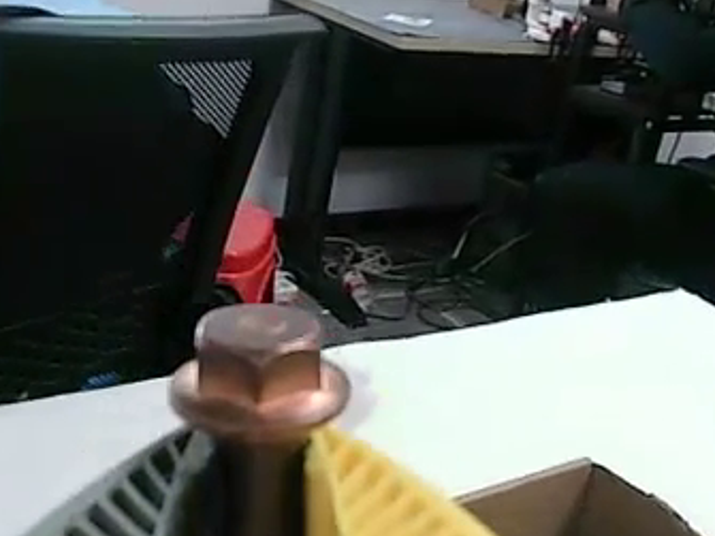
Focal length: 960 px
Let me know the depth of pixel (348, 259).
2.74 m
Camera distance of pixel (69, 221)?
0.74 m
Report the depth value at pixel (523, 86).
2.90 m
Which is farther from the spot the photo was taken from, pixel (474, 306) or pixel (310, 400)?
pixel (474, 306)
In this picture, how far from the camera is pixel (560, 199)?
2.26 m
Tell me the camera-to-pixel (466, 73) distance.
2.79 m
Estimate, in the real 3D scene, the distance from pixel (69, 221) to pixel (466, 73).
2.18 m
